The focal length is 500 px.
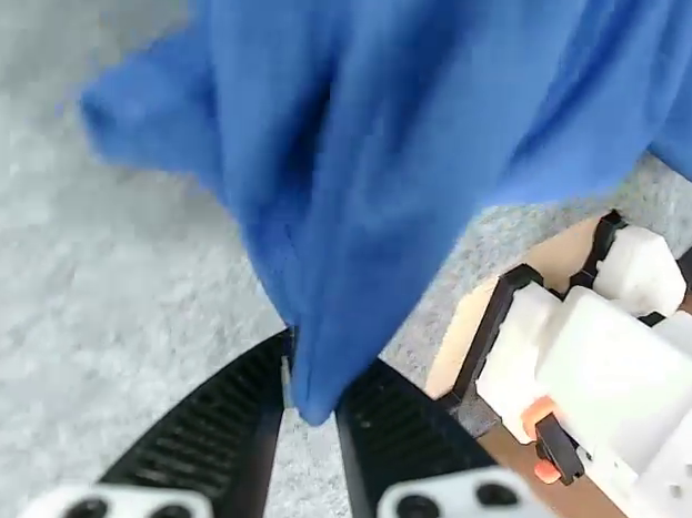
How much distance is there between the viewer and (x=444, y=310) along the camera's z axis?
7.43 inches

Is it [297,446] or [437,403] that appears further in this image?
[297,446]

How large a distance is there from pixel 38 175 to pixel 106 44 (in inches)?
1.25

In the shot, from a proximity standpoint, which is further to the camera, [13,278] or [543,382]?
[543,382]

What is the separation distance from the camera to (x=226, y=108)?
10.7 centimetres

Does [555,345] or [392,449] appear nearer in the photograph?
[392,449]

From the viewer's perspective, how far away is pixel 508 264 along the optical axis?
0.191 meters

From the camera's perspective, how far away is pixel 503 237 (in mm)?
181

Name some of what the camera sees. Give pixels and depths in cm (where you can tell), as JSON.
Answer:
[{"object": "blue shirt", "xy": [381, 160]}, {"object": "white motor block", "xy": [592, 348], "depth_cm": 19.3}]

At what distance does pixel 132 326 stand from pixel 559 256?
15.9 cm

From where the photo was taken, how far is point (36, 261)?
0.383 ft

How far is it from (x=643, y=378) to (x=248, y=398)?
0.145 m

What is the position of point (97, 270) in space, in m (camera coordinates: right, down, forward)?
(-0.061, 0.003, 0.124)

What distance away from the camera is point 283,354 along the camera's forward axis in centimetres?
12.1

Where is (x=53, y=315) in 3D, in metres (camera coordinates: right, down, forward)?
(-0.073, 0.014, 0.125)

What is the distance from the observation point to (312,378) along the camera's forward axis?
117 millimetres

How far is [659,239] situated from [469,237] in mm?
91

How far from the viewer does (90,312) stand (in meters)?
0.129
